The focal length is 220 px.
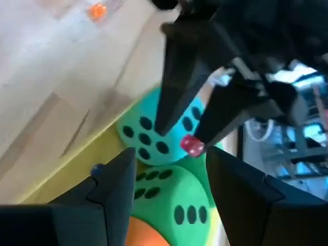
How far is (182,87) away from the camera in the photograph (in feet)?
0.498

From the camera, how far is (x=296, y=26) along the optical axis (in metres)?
0.139

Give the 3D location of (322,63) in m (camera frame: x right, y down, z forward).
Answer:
(0.099, -0.037, 0.144)

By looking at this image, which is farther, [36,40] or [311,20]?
[36,40]

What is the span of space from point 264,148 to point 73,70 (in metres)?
3.546

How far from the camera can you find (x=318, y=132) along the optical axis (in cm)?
315.3

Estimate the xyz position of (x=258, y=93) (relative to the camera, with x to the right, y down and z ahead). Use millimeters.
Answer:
(77, -24, 187)

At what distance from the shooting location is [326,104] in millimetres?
3315

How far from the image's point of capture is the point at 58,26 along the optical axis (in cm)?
25.9

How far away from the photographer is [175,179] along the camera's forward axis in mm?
228

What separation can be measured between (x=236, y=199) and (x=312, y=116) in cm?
381.0

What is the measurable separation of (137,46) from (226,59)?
0.825 feet

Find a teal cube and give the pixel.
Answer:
(154, 135)

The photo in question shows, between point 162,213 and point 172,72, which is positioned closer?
point 172,72

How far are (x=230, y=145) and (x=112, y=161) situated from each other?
0.485 m

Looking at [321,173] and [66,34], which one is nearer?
[66,34]

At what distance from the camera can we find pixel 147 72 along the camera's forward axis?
1.204 feet

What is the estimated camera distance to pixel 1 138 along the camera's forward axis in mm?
185
